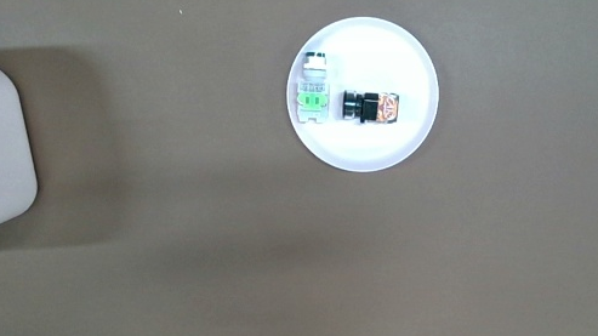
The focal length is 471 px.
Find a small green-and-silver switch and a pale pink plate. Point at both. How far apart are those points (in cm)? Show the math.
Small green-and-silver switch: pixel (313, 92), depth ≈ 55.8 cm
Pale pink plate: pixel (372, 154), depth ≈ 59.5 cm
Gap across the image ≈ 10.0 cm
Depth gap = 59.5 - 55.8 = 3.7 cm
Straight-line distance = √(gap across the image² + depth gap²) = √(10.0² + 3.7²) = 10.7 cm
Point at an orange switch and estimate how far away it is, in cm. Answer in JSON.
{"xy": [370, 108], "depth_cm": 56.4}
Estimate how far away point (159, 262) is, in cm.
63.5
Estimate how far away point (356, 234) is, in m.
0.622
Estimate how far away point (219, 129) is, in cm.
59.6
